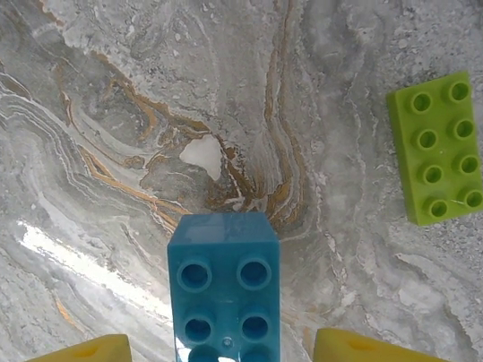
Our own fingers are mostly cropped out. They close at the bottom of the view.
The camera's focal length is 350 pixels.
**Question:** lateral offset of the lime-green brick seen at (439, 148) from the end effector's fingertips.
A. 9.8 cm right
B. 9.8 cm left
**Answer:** A.

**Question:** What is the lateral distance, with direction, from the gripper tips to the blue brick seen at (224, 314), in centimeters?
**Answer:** 0.1 cm right

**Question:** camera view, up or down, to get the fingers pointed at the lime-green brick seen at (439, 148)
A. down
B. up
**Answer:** B.

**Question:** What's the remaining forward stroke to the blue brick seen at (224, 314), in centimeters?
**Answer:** 1.4 cm

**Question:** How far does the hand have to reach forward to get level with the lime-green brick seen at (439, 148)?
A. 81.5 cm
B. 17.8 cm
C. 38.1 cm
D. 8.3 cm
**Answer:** D.

